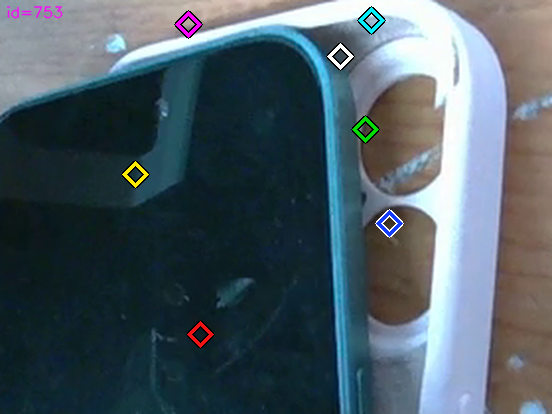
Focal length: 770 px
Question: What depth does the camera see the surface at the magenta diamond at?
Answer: 14.0cm.

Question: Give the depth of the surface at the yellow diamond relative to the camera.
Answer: 11.8cm.

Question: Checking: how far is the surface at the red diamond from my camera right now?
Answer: 10.7cm.

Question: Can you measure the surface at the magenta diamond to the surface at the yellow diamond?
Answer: 3.5cm.

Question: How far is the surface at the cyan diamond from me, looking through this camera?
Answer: 10.0cm.

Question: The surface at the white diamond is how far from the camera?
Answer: 10.9cm.

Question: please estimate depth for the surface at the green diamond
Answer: 11.2cm.

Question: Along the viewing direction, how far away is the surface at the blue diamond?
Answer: 10.7cm.

